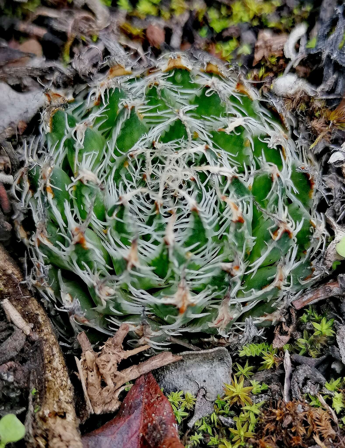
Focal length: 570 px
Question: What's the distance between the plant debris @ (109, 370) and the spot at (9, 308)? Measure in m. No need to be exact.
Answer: 0.02 m

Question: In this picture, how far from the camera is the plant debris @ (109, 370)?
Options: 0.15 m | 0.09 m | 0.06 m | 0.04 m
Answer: 0.09 m

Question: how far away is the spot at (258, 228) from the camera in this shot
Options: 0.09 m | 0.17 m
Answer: 0.09 m

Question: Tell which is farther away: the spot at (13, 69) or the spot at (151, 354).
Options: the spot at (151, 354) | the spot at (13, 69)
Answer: the spot at (13, 69)

